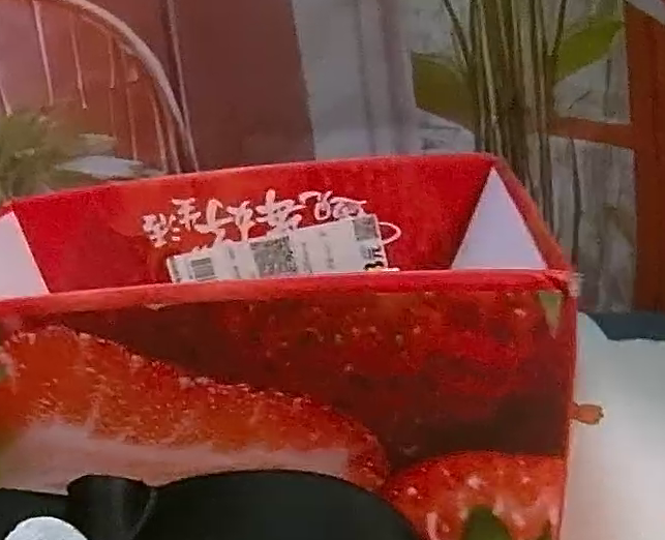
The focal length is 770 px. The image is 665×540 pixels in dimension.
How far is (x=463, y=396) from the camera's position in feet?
0.779

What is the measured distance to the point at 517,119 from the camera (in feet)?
2.185

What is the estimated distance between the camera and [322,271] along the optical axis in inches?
18.38

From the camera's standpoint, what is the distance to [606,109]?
0.647 meters

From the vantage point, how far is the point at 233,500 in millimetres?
222

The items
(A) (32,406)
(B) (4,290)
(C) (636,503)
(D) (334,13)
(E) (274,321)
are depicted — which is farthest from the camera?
(D) (334,13)

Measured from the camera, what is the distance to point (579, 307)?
0.698 metres

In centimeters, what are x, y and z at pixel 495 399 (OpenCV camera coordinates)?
(5.1, 3.8, 23.7)

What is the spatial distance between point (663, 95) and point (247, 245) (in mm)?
410

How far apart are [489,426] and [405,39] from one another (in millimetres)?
492

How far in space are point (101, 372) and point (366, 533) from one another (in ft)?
0.341

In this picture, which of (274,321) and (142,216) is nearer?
(274,321)

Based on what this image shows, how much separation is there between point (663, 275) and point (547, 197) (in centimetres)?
12.9

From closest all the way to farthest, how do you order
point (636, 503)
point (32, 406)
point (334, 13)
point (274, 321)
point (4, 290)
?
point (274, 321)
point (32, 406)
point (636, 503)
point (4, 290)
point (334, 13)

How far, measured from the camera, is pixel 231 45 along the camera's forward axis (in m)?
0.682

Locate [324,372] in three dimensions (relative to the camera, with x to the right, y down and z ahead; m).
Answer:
(-0.003, 0.032, 0.240)

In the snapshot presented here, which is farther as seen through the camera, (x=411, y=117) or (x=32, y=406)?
(x=411, y=117)

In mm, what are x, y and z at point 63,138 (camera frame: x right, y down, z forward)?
(-255, -138, 727)

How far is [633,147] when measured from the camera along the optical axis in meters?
0.652

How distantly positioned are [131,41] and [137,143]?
0.326 feet

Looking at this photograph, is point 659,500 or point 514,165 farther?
point 514,165

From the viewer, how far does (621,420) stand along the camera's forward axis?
0.404 metres

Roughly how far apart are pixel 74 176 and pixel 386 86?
311mm
